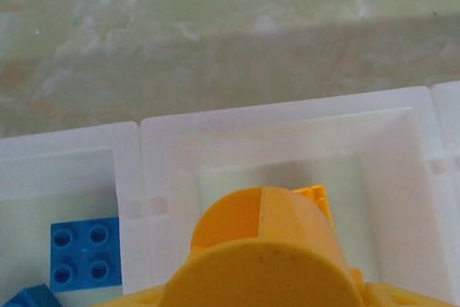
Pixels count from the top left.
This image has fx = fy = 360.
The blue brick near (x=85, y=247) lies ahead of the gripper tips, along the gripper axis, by 5 centimeters.
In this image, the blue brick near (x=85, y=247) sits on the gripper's left.
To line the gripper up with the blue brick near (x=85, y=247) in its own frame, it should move 9 centimeters left and 4 centimeters down.
